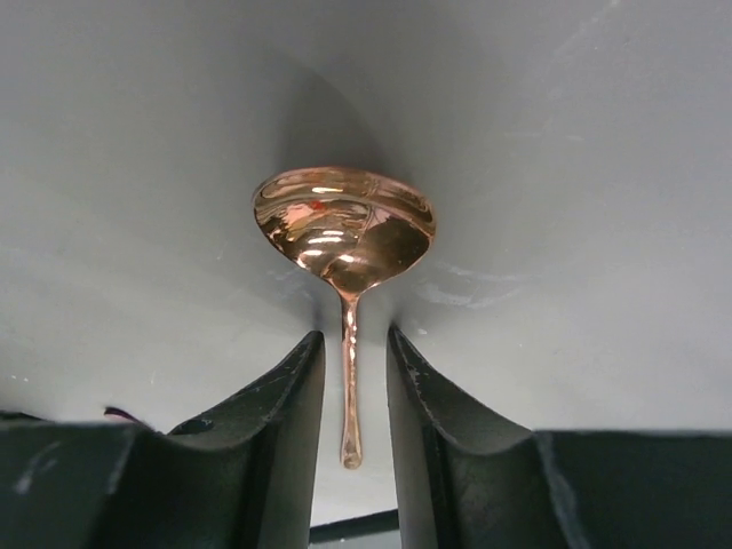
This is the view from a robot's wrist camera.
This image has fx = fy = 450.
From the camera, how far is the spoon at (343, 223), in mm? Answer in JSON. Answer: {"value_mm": 105}
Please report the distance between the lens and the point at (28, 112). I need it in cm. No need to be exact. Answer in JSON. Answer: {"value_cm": 10}
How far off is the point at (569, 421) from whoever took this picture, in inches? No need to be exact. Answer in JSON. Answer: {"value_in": 7}
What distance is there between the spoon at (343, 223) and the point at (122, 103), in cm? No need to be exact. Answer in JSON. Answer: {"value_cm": 5}
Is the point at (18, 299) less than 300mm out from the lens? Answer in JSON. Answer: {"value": true}
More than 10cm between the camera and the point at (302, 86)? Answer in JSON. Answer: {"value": false}
